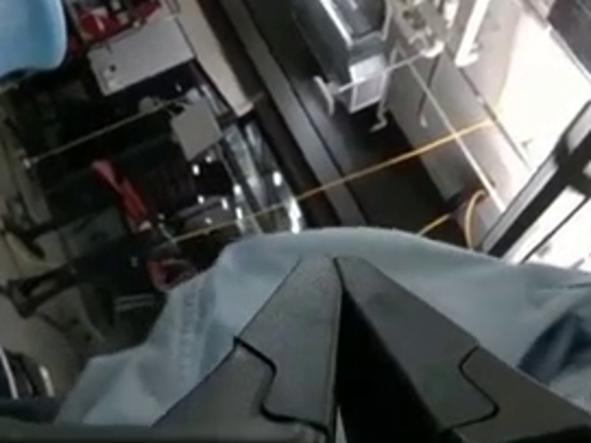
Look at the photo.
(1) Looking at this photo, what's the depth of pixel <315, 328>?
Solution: 3.1 inches
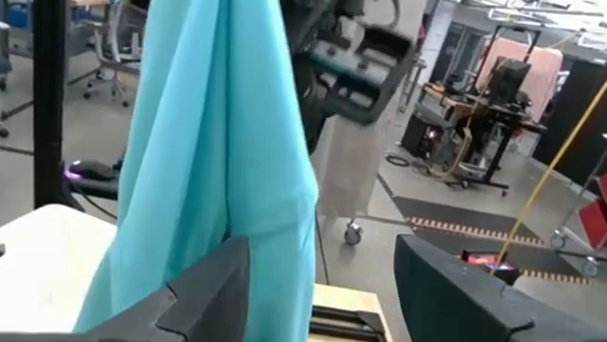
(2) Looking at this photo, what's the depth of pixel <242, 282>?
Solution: 3.6 inches
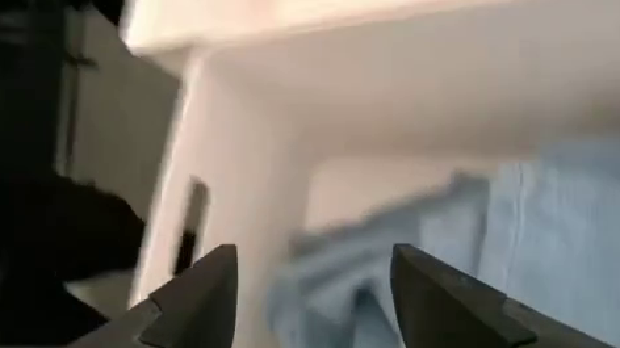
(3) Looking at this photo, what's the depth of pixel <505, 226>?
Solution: 9.5 inches
